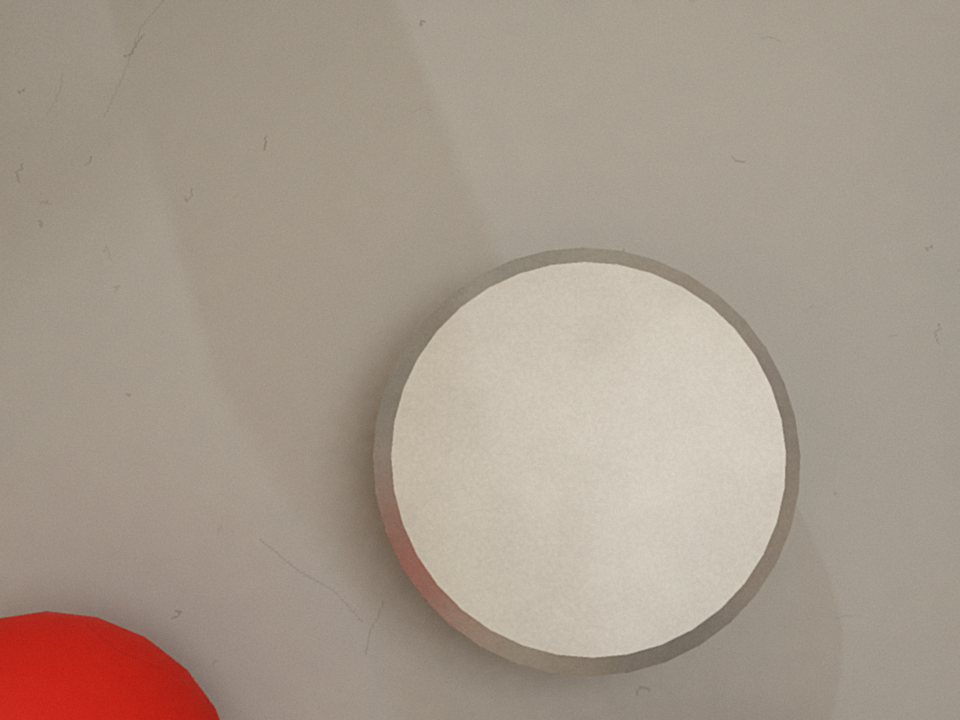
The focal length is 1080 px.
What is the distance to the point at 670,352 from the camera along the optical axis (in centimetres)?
21.4

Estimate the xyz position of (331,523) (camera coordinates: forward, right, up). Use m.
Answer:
(0.244, -0.033, -0.037)

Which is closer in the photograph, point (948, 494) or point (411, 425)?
point (411, 425)

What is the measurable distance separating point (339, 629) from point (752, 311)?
119mm

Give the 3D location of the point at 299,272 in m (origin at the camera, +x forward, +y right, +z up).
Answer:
(0.252, -0.042, 0.020)

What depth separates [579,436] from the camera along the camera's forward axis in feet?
0.695

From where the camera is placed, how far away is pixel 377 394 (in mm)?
248

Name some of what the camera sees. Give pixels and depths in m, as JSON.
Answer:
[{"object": "can", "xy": [586, 461], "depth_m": 0.211}]

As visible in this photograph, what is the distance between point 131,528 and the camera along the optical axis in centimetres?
24.4

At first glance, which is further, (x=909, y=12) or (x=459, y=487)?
(x=909, y=12)

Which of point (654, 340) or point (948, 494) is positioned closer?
point (654, 340)

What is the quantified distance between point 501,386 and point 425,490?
0.083ft

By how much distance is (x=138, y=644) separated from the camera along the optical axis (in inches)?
8.03

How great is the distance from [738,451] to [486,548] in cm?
5.3

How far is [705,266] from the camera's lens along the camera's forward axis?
9.94 inches

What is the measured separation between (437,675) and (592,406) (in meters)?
0.073

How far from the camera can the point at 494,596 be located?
20.7 cm

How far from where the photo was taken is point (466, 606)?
207 millimetres
